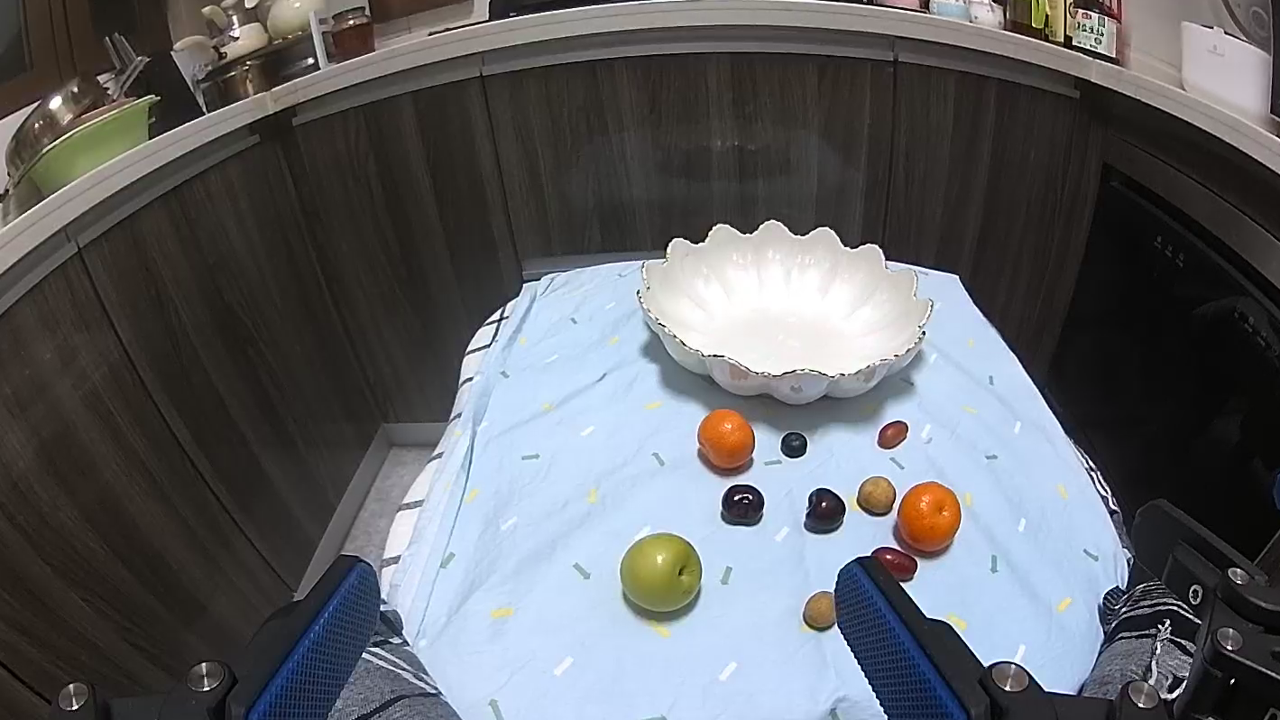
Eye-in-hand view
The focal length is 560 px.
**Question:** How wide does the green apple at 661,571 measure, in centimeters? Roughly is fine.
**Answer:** I'd put it at 5 centimeters.

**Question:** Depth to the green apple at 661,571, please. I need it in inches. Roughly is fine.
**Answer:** Roughly 12 inches from the viewpoint.

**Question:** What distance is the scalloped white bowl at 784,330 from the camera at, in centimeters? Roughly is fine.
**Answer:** I'd say 55 centimeters.

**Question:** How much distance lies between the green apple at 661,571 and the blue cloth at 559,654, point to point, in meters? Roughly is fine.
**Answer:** Straight line: 0.08 meters.

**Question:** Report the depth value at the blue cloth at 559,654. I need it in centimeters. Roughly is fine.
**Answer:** The depth is 31 centimeters.

